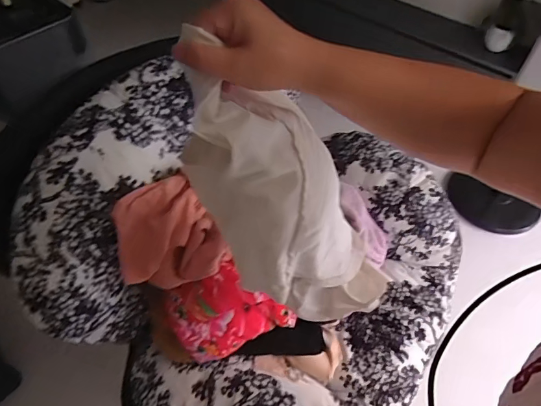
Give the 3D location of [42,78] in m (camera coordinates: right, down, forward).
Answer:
(-1.216, -0.662, 2.169)

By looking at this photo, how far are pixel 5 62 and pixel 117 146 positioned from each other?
1.67m

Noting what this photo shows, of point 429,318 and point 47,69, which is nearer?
point 429,318

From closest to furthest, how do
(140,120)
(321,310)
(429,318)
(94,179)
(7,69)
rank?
(321,310) → (94,179) → (140,120) → (429,318) → (7,69)

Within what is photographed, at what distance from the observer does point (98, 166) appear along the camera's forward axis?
798 millimetres

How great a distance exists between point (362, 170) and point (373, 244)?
0.647 feet

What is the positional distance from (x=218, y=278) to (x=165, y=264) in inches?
4.48

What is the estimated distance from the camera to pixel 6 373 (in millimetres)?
1223

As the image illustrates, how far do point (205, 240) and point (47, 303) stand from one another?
29.4 cm

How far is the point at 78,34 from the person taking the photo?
7.666 ft

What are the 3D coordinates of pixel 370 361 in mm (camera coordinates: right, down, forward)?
(227, 361, 927)

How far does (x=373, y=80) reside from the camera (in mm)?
349

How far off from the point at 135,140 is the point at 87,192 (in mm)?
152

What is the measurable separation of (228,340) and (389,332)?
1.364ft

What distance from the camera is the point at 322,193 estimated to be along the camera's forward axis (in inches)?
17.99

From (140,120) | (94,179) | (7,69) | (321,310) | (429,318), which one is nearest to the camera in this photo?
(321,310)

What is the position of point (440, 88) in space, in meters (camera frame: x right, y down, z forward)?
(0.145, -0.098, 0.347)

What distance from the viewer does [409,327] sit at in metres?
0.99

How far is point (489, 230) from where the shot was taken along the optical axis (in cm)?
171.7

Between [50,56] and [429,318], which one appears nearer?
[429,318]

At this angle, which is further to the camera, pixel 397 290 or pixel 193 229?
pixel 397 290

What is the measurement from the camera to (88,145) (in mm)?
804

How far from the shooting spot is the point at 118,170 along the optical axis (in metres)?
0.81
